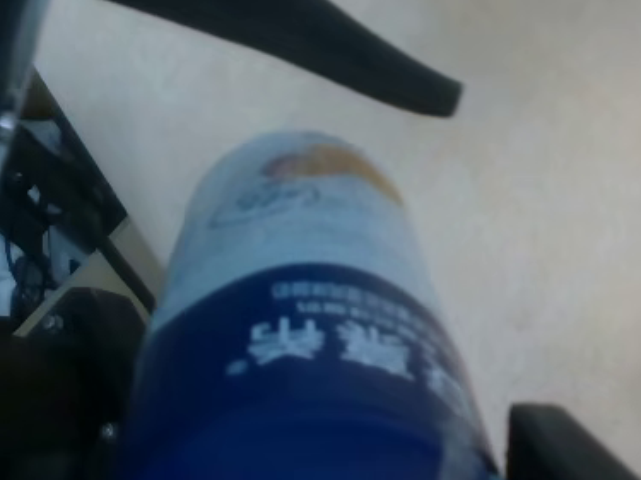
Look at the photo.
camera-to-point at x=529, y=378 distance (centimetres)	45.7
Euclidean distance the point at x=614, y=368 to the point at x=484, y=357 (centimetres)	6.2
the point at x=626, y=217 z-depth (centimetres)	44.6
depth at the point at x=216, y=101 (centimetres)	60.9
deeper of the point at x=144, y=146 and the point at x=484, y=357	point at x=144, y=146
